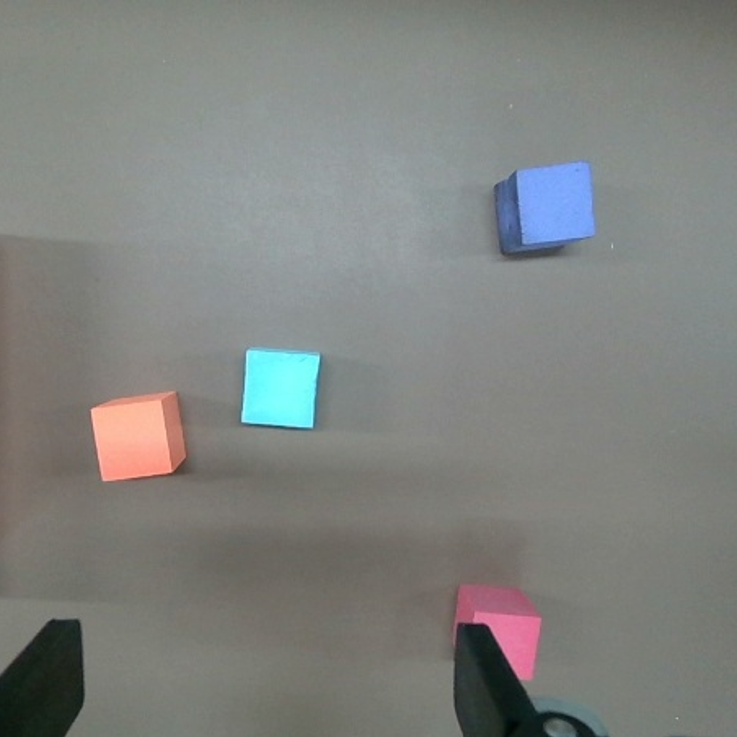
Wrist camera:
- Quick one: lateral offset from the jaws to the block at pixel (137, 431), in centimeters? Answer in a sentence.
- Compared with the fingertips, the block at pixel (137, 431) sits off to the side by 13.2cm to the left.
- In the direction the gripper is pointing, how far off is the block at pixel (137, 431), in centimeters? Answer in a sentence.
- The block at pixel (137, 431) lies ahead of the gripper tips, along the gripper axis, by 35.2cm.
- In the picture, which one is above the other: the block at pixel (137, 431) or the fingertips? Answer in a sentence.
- In the picture, the block at pixel (137, 431) is above the fingertips.
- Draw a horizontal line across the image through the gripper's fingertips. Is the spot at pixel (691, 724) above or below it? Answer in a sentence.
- The spot at pixel (691, 724) appears below the gripper's fingertips in the image.
